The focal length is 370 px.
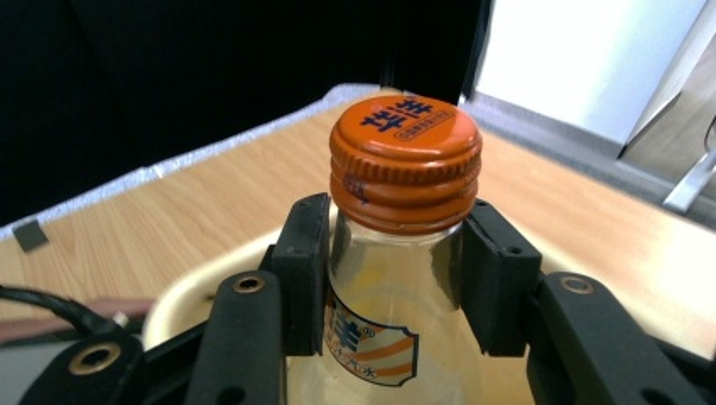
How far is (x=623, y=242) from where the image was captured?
0.364 meters

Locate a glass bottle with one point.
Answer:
(389,329)

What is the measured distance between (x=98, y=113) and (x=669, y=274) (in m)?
1.229

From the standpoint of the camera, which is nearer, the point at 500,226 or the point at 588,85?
the point at 500,226

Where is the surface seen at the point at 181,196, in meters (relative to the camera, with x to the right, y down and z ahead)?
(-0.198, -0.006, 0.412)

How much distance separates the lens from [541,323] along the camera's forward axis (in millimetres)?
71

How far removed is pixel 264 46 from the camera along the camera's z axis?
1.211 m

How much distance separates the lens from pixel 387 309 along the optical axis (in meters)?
0.079

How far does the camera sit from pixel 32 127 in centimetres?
91.2

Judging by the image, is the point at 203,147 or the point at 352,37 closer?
the point at 203,147

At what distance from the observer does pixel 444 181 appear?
69 millimetres

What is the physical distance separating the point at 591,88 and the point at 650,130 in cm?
45.7

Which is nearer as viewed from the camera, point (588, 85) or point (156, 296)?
point (156, 296)

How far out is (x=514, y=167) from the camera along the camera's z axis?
45.9cm

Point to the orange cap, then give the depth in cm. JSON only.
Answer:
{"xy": [406, 161], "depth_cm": 6.6}

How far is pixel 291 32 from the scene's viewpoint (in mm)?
1248

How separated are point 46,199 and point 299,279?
1257 mm

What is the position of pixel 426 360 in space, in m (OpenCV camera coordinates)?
(0.015, 0.036, 0.082)

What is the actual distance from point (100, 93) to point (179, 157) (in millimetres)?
294
